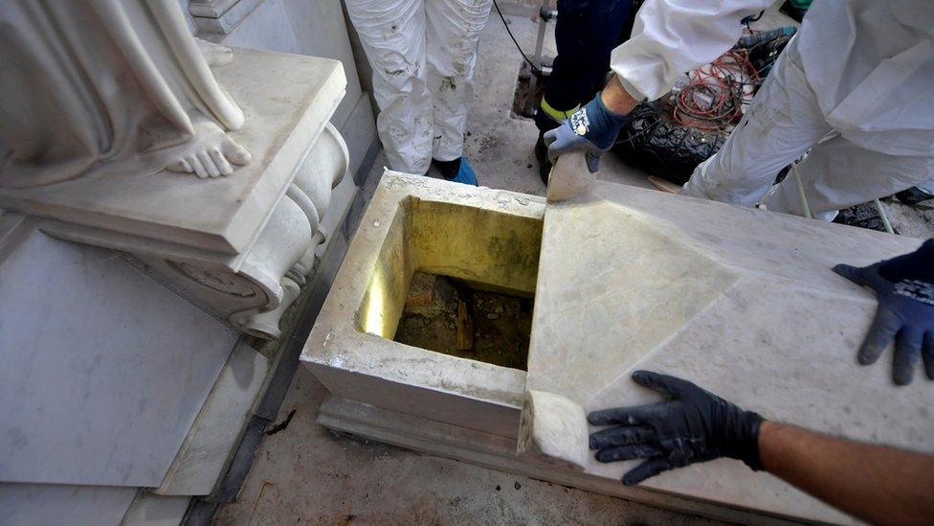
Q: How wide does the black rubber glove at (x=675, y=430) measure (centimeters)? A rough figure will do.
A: 11 cm.
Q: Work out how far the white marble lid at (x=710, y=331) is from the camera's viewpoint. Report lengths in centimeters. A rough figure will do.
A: 61 cm.
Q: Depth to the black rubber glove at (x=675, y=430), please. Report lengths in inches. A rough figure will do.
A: 23 in.
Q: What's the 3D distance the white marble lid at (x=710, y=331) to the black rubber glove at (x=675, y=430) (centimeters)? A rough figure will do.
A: 13 cm.
